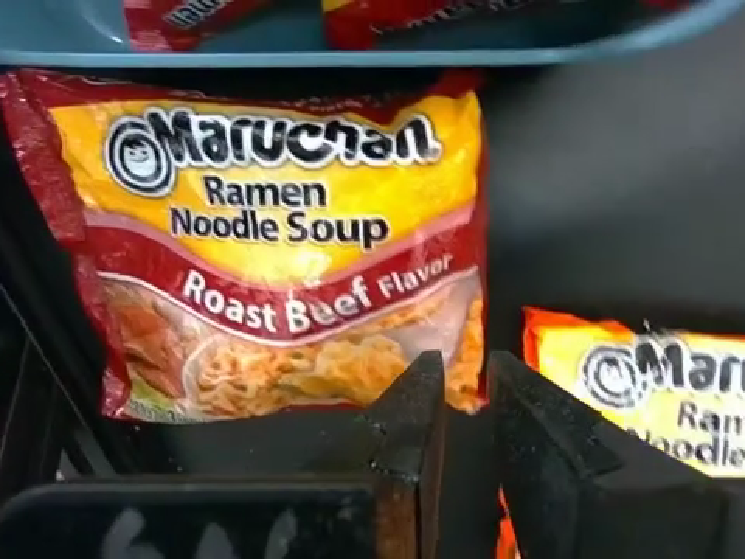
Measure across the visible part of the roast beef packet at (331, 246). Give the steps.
Physical span ~ 13.8 cm
Endpoints: (67, 246), (485, 246)
Span in the image = 485 - 67 = 418 px
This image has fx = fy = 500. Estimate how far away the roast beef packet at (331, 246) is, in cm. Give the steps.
Depth = focal length * physical span / span in the image = 500 * 13.8 / 418 = 16.5 cm
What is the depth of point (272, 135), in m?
0.139
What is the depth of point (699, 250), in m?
0.181
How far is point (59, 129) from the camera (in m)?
0.145
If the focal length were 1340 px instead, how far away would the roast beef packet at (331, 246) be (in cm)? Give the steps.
Depth = focal length * physical span / span in the image = 1340 * 13.8 / 418 = 44.2 cm
